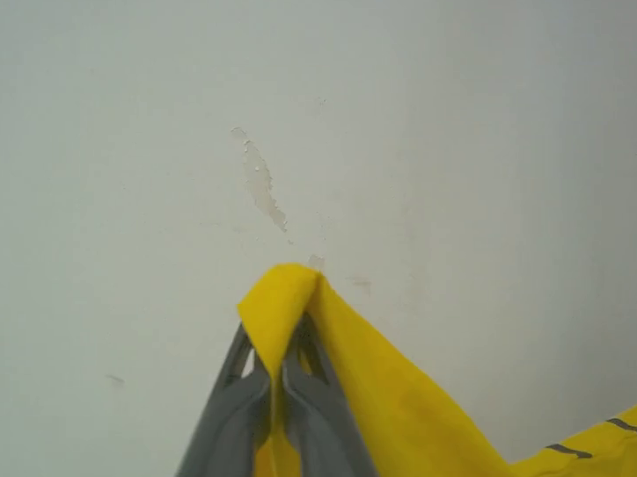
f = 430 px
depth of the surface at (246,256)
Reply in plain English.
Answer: The depth is 0.327 m.
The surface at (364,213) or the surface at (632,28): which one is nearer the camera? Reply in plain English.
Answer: The nearer one is the surface at (364,213).
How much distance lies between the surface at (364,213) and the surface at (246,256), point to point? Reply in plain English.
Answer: About 0.107 m apart.
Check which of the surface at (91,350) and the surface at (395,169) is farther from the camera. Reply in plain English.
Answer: My answer is the surface at (395,169).
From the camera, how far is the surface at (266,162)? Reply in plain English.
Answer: Depth: 0.332 m.
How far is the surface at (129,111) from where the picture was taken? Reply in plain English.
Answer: Looks like 0.294 m.
